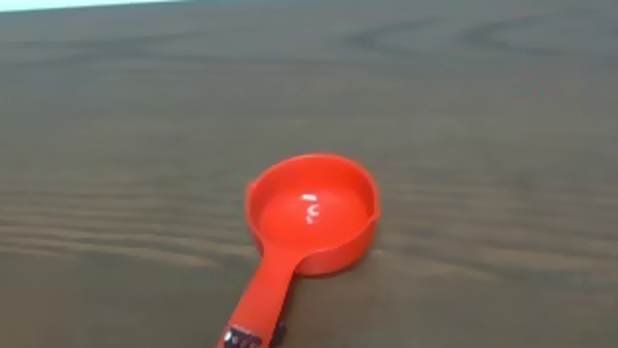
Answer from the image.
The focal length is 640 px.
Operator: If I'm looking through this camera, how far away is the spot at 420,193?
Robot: Looking through the camera, the spot at 420,193 is about 36.6 cm away.
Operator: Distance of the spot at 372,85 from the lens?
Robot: The spot at 372,85 sits 46.1 cm from the camera.
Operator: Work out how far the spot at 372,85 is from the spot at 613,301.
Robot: Going straight from the spot at 372,85 to the spot at 613,301 covers 21.7 cm.
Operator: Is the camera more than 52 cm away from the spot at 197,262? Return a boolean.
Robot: false
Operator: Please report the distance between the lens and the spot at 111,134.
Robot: The depth of the spot at 111,134 is 42.9 cm.
